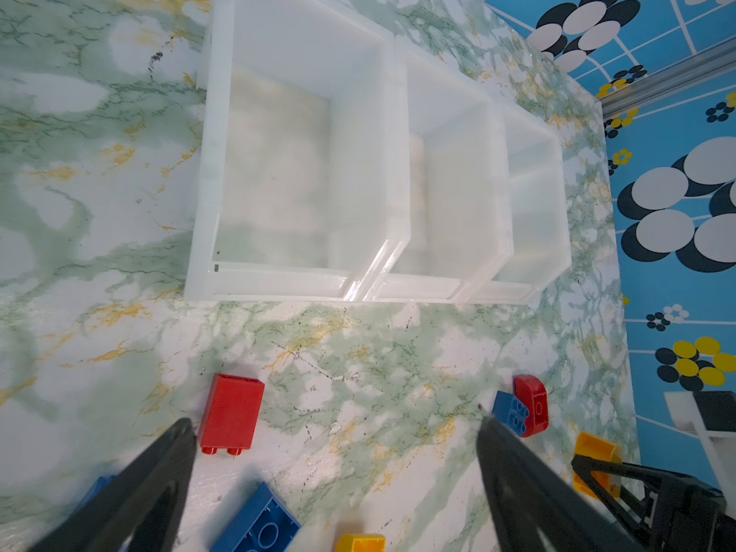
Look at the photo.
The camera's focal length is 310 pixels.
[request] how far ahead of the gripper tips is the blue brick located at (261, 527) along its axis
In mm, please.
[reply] Approximately 41 millimetres
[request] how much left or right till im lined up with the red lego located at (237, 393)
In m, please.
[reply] Left 0.062 metres
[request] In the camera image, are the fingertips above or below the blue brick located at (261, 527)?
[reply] Above
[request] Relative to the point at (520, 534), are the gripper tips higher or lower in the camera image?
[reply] Higher
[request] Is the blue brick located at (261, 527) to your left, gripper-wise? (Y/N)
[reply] Y
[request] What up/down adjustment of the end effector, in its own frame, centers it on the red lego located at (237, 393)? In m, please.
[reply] Down 0.078 metres
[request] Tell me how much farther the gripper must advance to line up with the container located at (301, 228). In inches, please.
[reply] Approximately 6.9 inches
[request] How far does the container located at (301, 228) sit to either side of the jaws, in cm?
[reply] Left 2.4 centimetres
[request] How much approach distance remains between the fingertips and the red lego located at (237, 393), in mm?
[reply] Approximately 82 millimetres
